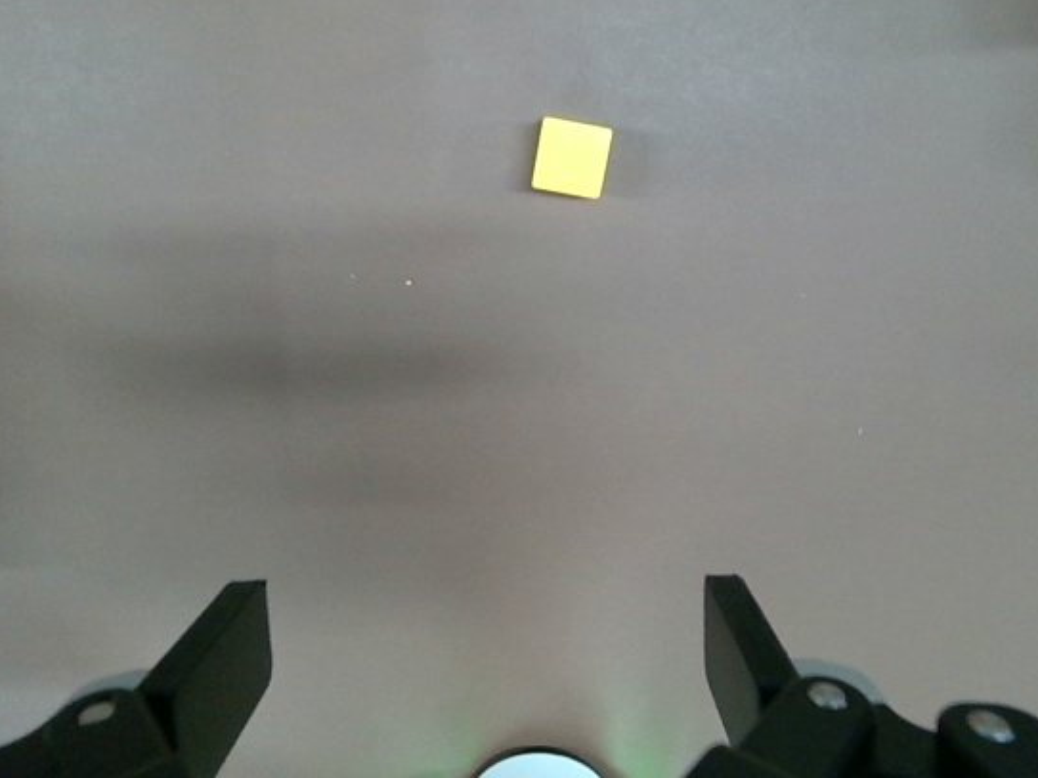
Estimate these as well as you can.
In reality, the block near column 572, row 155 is 49mm wide.
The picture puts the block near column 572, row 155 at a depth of 525mm.
